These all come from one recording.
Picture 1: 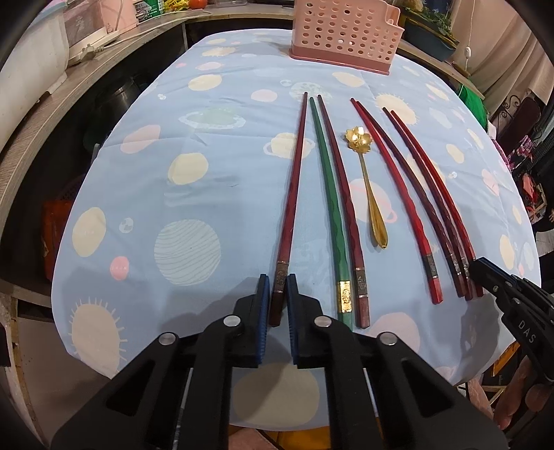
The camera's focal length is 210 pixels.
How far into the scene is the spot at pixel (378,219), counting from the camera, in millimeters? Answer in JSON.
{"estimate_mm": 148}
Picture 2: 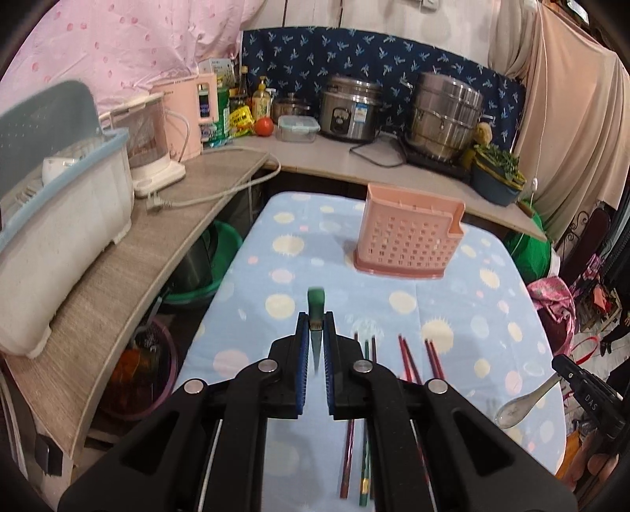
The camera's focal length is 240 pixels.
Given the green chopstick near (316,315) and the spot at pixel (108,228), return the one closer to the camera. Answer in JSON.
{"estimate": "green chopstick near (316,315)"}
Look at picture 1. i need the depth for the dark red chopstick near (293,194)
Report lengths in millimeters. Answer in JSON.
{"estimate_mm": 153}
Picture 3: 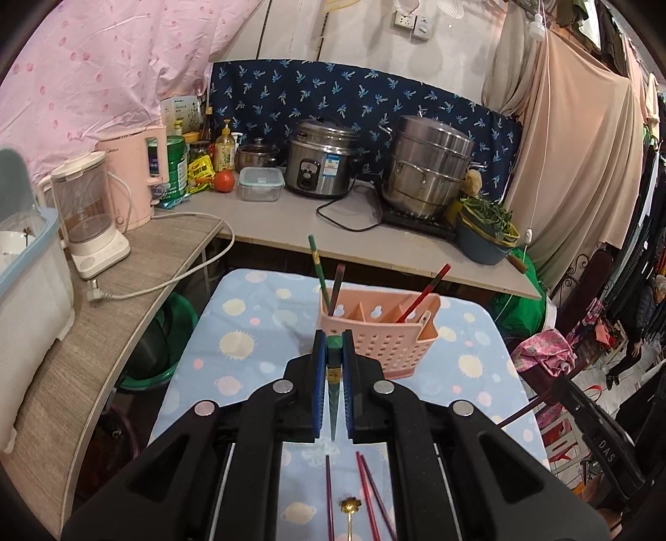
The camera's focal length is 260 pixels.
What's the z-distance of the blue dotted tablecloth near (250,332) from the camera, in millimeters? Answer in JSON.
{"estimate_mm": 435}
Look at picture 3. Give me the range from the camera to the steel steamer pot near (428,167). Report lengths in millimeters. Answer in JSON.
{"estimate_mm": 694}
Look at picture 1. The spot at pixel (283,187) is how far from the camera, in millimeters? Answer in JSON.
{"estimate_mm": 157}
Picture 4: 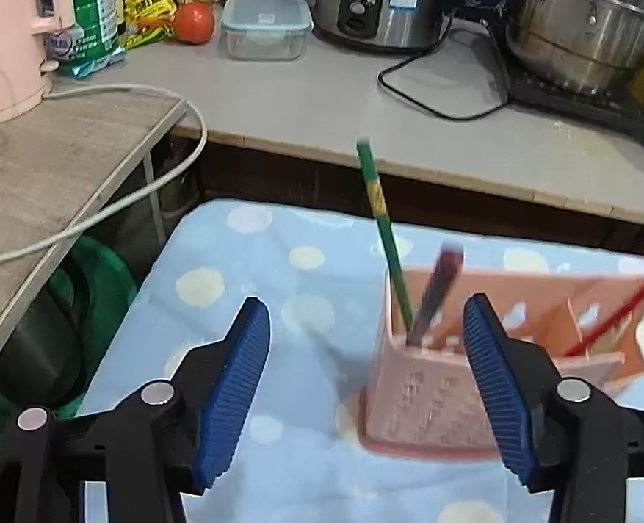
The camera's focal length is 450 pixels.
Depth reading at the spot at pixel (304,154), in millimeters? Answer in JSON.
{"estimate_mm": 522}
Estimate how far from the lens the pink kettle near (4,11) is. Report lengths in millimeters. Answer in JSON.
{"estimate_mm": 376}
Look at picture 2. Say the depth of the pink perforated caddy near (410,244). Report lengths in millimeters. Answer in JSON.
{"estimate_mm": 382}
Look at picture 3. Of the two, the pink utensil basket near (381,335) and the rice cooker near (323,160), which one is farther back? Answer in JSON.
{"estimate": "rice cooker"}
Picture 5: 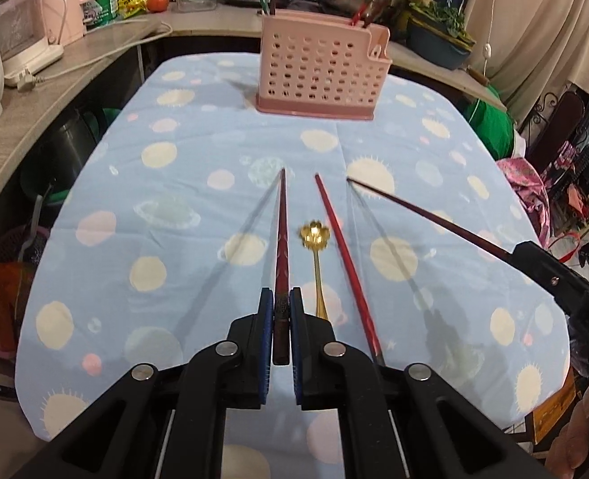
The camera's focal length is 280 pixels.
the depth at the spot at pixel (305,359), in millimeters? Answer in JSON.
{"estimate_mm": 79}
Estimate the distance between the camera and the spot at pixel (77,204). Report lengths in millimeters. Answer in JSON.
{"estimate_mm": 233}
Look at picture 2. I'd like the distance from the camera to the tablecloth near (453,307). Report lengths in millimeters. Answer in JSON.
{"estimate_mm": 381}
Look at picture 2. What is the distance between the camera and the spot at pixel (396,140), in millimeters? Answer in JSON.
{"estimate_mm": 1031}
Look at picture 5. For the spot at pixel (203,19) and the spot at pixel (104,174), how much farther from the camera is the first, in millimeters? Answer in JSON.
{"estimate_mm": 272}
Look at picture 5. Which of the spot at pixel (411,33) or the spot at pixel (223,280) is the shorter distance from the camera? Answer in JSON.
{"estimate": "spot at pixel (223,280)"}
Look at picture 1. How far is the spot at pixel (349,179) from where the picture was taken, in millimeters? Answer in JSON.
{"estimate_mm": 165}
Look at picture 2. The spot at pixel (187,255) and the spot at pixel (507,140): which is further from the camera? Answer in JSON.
{"estimate": "spot at pixel (507,140)"}
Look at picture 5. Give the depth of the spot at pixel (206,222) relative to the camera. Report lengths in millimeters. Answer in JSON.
{"estimate_mm": 250}
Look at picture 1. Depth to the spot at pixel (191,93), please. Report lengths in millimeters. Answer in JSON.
{"estimate_mm": 209}
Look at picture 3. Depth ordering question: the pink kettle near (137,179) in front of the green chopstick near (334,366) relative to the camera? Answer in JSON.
{"estimate": false}
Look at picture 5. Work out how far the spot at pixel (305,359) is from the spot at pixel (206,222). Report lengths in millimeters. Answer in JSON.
{"estimate_mm": 199}
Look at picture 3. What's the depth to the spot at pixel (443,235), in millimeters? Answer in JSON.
{"estimate_mm": 821}
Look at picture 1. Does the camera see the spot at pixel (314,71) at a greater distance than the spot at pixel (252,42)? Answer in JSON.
{"estimate": false}
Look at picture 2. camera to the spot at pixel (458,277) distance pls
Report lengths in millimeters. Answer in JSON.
{"estimate_mm": 439}
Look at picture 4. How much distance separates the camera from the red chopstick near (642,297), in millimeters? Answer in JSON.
{"estimate_mm": 213}
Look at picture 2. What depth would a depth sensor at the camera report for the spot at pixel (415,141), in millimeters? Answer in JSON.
{"estimate_mm": 776}
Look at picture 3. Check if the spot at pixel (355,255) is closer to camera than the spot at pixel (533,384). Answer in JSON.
{"estimate": true}
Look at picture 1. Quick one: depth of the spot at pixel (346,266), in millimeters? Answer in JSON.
{"estimate_mm": 131}
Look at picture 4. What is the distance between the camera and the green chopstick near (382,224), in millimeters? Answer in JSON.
{"estimate_mm": 234}
